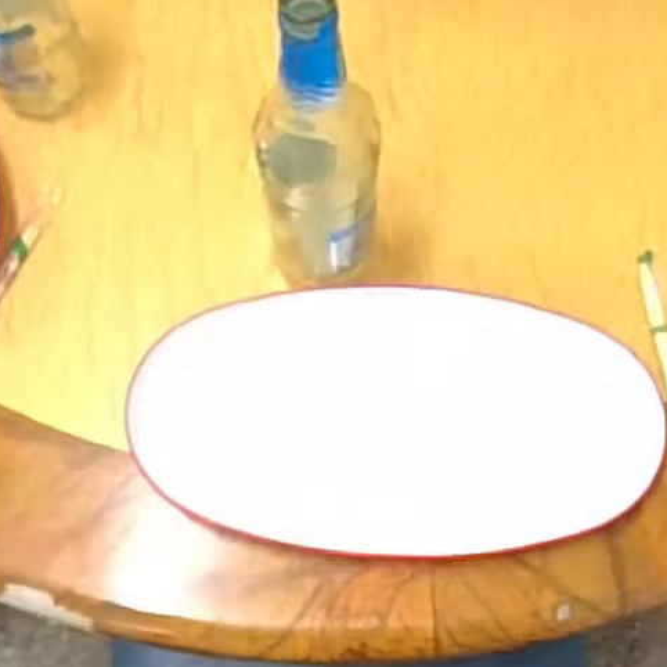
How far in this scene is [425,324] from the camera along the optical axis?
0.741m

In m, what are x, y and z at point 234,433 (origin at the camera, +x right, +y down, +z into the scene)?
(-0.066, 0.067, 0.712)

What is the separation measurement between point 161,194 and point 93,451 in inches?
7.56

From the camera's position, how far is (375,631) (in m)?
0.693

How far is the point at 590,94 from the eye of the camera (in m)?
0.814

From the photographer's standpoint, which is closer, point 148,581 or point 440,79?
point 148,581

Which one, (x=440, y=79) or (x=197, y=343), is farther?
(x=440, y=79)

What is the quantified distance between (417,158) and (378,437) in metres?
0.211

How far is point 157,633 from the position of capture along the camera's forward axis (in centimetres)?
69.5

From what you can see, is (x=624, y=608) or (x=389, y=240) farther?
(x=389, y=240)

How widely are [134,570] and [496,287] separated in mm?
319

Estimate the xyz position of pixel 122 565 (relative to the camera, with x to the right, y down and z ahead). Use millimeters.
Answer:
(-143, 157, 713)

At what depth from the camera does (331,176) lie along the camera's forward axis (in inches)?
27.11

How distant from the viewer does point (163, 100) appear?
2.662ft

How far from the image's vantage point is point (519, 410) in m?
0.720

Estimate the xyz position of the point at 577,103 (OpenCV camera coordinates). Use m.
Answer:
(0.180, -0.167, 0.812)

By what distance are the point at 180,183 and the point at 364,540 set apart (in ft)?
0.950

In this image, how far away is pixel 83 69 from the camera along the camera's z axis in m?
0.817

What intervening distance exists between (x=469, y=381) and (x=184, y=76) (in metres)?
0.311

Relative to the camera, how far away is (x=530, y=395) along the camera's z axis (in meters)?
0.722

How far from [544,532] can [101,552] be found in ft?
0.978
